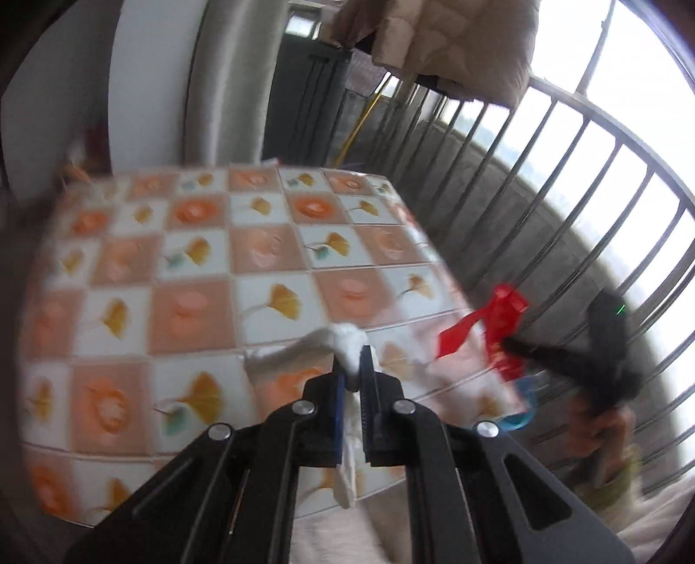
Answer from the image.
### how far away is pixel (445, 181) from pixel (238, 449)
Answer in cm.
131.3 cm

### Depth estimate for pixel (445, 181), please. Answer in cm.
113.5 cm

### How far away does pixel (378, 259) sit from the point where this was shot? Answer in cm.
38.8 cm

### Between pixel (193, 87) and pixel (277, 201), which is nearer the lens?
Pixel (277, 201)

### What depth does the camera see pixel (238, 449) at? Answer in cm.
6.3 cm

### depth from camera for pixel (169, 123)
Answer in cm.
56.1 cm

